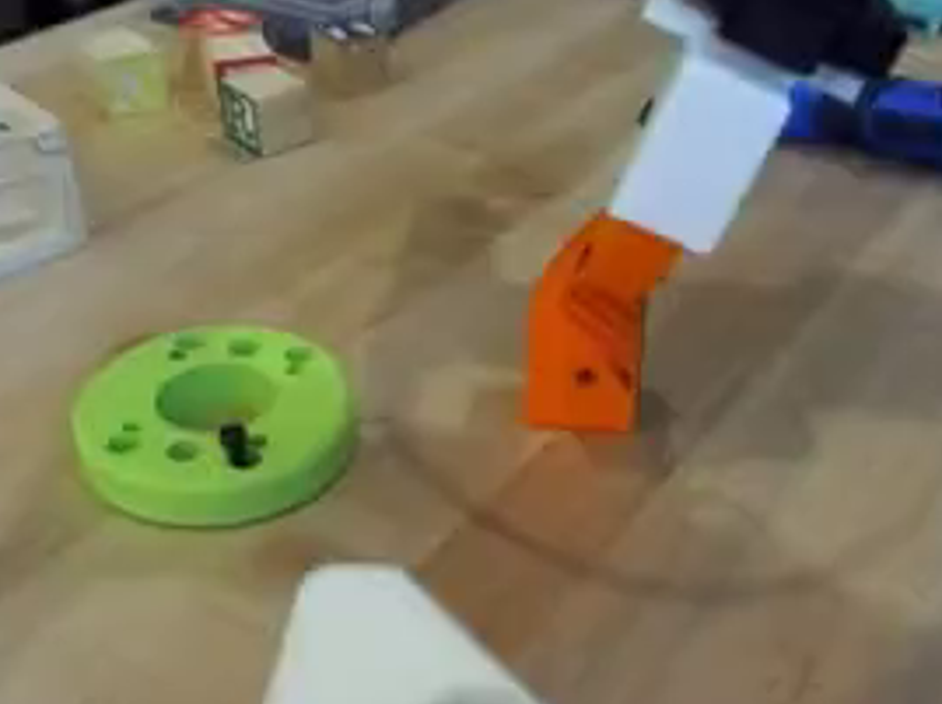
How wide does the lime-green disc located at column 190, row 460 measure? 9 cm
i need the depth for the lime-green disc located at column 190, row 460 39 cm
